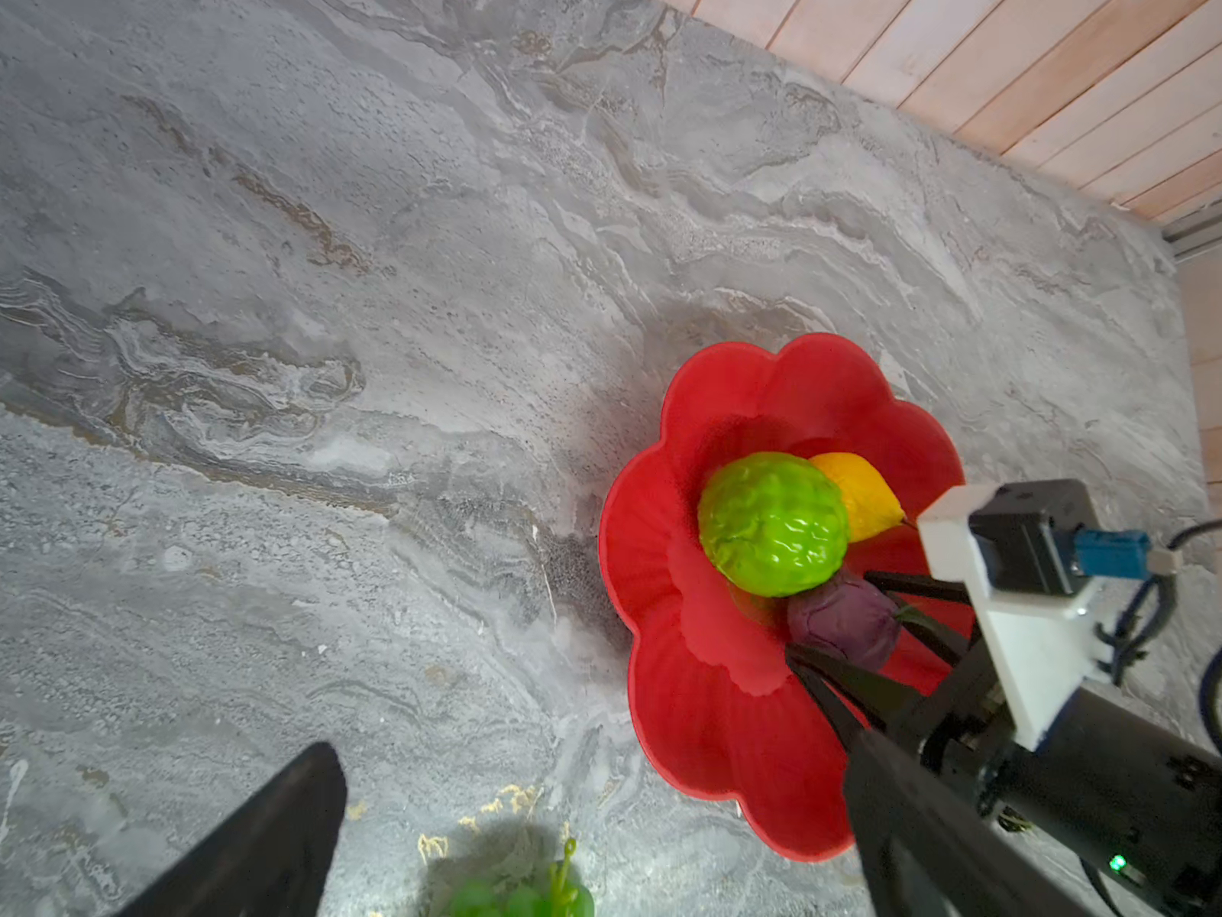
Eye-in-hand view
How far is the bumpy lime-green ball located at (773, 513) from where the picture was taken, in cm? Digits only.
25.0

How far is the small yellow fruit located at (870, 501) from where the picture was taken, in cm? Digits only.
28.6

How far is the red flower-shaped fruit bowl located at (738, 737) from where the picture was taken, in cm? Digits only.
27.6

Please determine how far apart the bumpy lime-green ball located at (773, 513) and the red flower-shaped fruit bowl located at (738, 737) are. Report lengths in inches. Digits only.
4.6

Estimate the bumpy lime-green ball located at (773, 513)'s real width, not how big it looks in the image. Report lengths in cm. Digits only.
7.3

